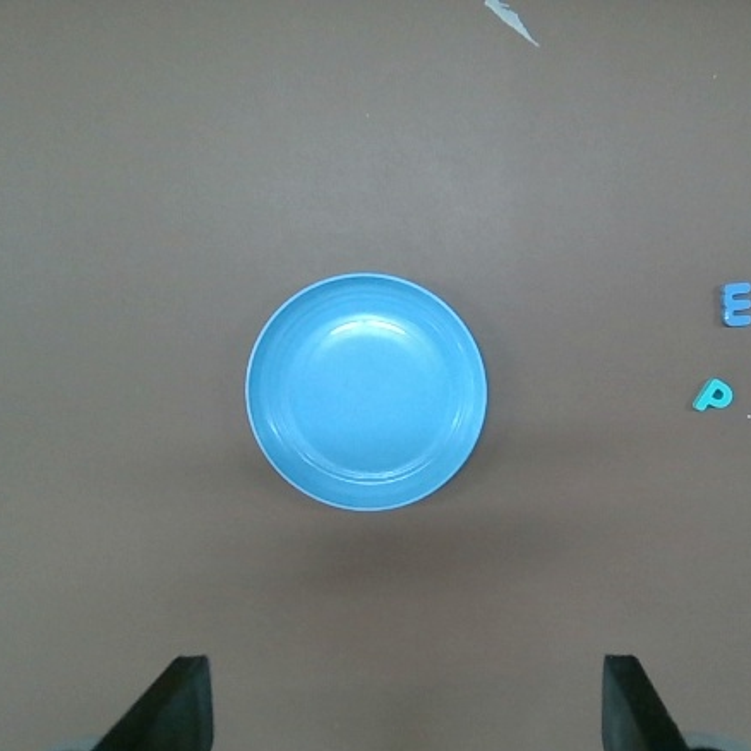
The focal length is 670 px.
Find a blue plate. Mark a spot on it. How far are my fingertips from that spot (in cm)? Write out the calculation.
Where the fingertips would meet: pixel (409, 670), depth ≈ 16.4 cm
Blue plate: pixel (367, 384), depth ≈ 56.6 cm
Forward = object depth - fingertip depth = 56.6 - 16.4 = 40.2 cm
Right of the fingertips ≈ -6.1 cm
Down from the fingertips ≈ -9.1 cm
Straight-line distance = √(forward² + right² + down²) = √(40.2² + (-6.1)² + (-9.1)²) = 41.7 cm
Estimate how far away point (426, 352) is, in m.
0.562
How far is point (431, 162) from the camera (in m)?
0.540
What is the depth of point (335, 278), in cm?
52.8
